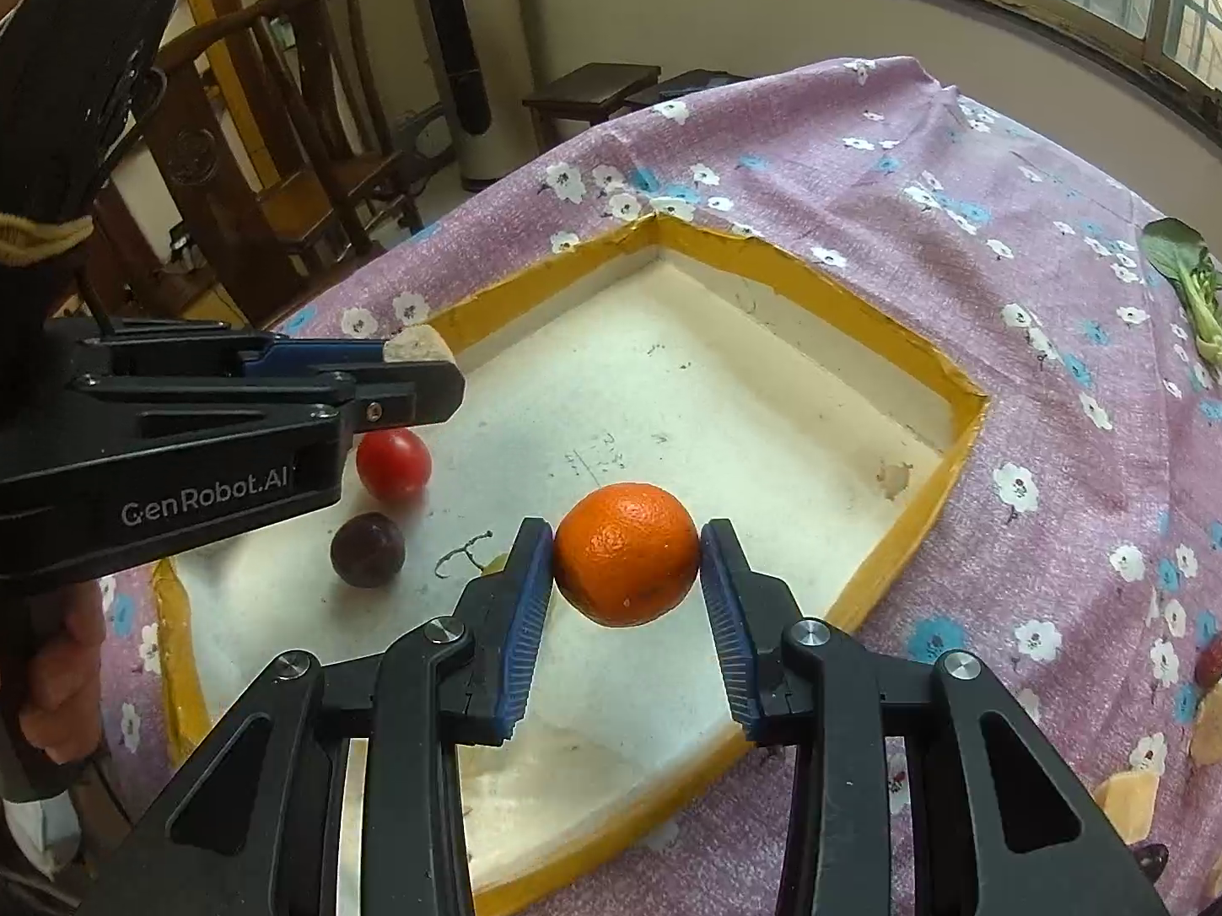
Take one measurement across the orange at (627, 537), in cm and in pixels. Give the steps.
True size ≈ 3.4 cm
Opposite edges: (627, 482), (627, 627)
Size in the image = 627 - 482 = 145 px
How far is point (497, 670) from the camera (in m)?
0.072
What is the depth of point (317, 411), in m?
0.086
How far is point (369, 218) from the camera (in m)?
1.123
